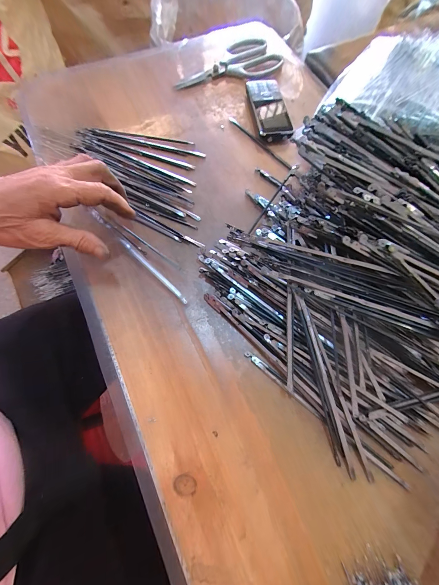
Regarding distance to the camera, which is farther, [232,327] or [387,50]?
[387,50]

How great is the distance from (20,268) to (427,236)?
1120 millimetres

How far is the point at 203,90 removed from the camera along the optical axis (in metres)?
0.395

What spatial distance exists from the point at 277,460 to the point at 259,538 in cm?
6.1

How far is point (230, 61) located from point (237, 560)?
668 millimetres

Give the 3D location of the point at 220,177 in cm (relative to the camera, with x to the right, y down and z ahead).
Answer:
(0.1, -16.3, 33.8)

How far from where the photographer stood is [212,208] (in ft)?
1.056

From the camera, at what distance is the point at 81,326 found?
350mm

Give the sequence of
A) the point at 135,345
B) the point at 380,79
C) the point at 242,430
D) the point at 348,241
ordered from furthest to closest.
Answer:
the point at 380,79
the point at 135,345
the point at 242,430
the point at 348,241

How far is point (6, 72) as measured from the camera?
49.7 cm

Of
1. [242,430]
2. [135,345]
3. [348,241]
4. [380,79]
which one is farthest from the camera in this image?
[380,79]

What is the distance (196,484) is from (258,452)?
6.4 cm

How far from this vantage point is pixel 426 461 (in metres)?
0.227

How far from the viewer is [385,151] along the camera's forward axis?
0.241 meters

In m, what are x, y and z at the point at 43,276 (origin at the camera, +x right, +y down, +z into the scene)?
(-0.650, -0.060, 0.876)

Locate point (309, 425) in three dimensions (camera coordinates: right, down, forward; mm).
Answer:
(89, 132, 235)

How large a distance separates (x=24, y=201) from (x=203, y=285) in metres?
0.178

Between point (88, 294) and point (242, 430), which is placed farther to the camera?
point (88, 294)

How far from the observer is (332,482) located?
8.63 inches

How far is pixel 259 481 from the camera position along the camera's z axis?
0.220m

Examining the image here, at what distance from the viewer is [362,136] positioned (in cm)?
23.6

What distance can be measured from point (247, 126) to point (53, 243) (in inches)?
13.09

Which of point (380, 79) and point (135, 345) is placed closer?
point (135, 345)
